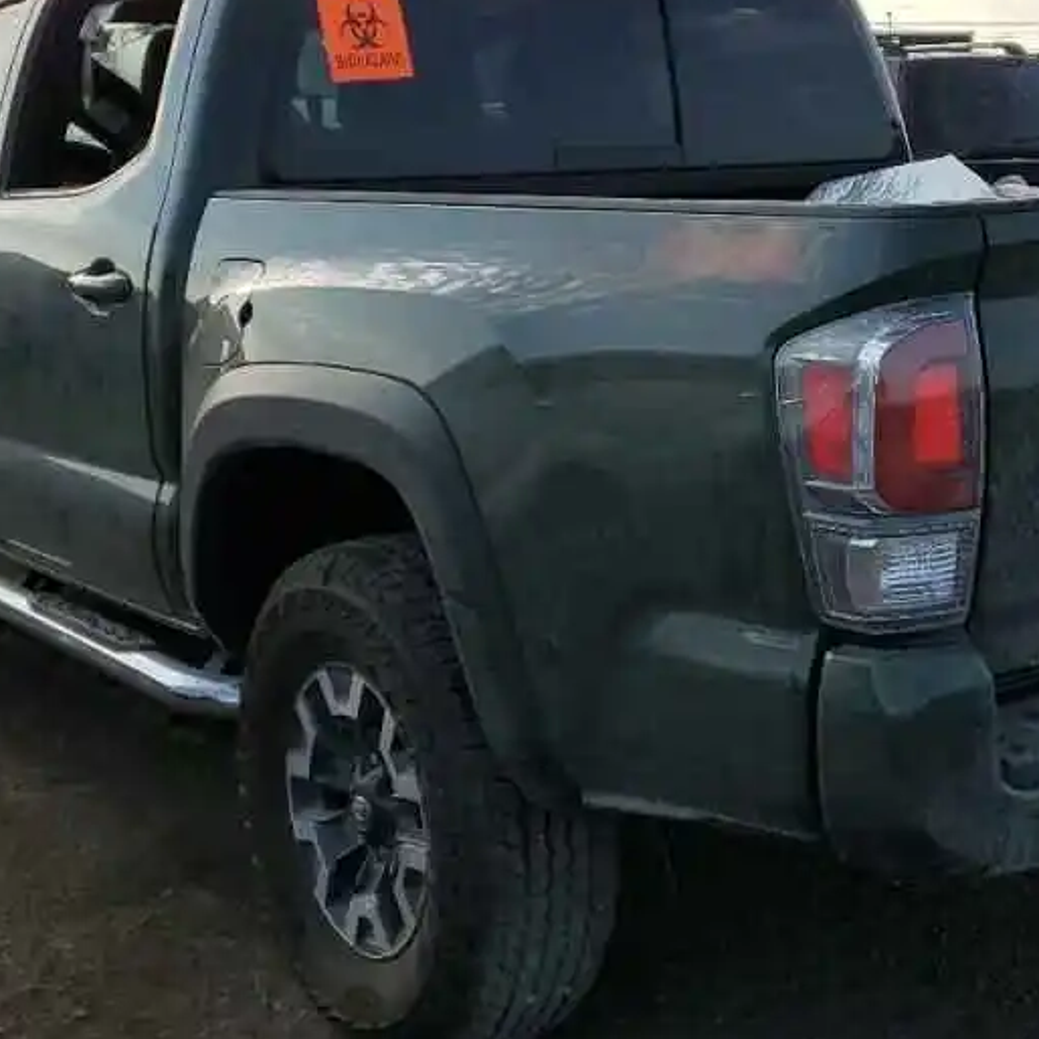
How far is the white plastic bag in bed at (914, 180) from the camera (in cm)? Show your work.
Edges: (807, 197), (993, 185)
Real span ≈ 38.3 cm
Span in pixels = √((993 − 807)² + (197 − 185)²) = 186 px
Focal length ≈ 1980 px
Distance from the camera = focal length × real span / span in pixels = 1980 × 38.3 / 186 = 407.7 cm
